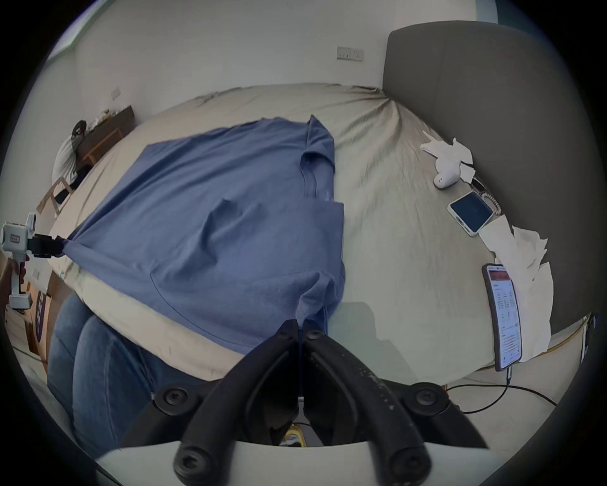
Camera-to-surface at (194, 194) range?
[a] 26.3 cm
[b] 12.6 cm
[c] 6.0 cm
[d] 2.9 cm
a
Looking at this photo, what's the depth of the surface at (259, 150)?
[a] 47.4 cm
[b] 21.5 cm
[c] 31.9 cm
c
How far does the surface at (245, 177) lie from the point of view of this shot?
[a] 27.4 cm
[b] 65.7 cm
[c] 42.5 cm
a
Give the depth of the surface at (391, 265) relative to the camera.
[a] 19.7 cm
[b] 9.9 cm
a
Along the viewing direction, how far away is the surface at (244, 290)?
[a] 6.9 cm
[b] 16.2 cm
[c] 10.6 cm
b
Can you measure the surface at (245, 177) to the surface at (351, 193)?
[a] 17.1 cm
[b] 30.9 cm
a
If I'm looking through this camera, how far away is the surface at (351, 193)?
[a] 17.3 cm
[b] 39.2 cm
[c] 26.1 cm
c
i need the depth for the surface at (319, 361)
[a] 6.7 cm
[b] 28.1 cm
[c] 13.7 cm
a
